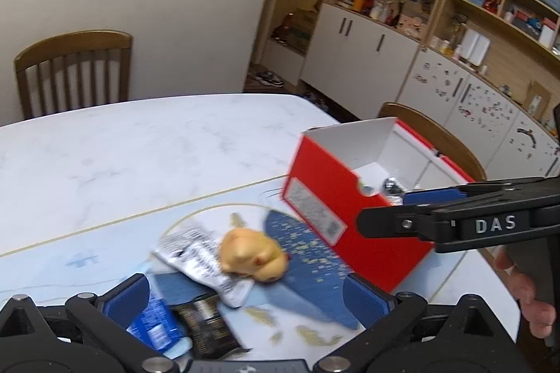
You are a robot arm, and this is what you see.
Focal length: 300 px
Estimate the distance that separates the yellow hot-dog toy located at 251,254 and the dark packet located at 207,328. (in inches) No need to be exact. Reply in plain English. The direct distance between the yellow hot-dog toy located at 251,254 and the dark packet located at 207,328 works out to 3 in.
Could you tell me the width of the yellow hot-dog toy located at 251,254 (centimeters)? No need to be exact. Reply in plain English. The yellow hot-dog toy located at 251,254 measures 5 cm across.
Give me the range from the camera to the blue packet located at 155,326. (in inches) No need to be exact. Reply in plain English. The blue packet located at 155,326 sits 9 in from the camera.
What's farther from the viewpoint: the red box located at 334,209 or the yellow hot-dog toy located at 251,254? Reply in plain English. Of the red box located at 334,209 and the yellow hot-dog toy located at 251,254, the camera is farther from the red box.
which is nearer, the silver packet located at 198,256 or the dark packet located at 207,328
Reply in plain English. In the depth comparison of the silver packet located at 198,256 and the dark packet located at 207,328, the closer one is the dark packet.
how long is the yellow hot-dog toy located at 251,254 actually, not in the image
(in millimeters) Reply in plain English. Judging from the image, the yellow hot-dog toy located at 251,254 is about 73 mm long.
